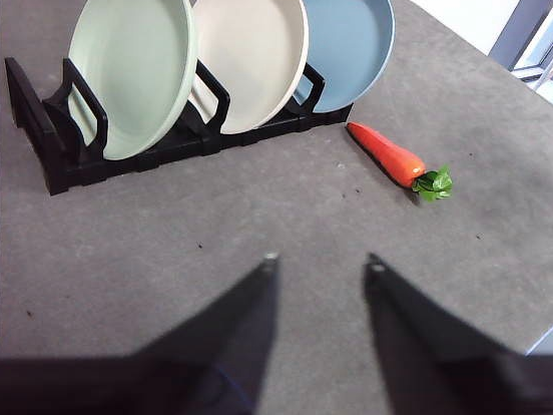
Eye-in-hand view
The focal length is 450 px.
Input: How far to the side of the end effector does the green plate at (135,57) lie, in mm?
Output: Left: 198 mm.
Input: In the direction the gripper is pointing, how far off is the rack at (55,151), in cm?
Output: Approx. 27.7 cm.
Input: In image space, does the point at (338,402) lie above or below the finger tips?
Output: Below.
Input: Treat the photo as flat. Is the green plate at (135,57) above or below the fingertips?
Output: Above.
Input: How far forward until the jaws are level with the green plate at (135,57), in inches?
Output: Approx. 15.1 in.
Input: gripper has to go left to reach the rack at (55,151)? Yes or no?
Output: Yes.
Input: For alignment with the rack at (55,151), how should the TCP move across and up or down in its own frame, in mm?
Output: Left: 239 mm, down: 51 mm.
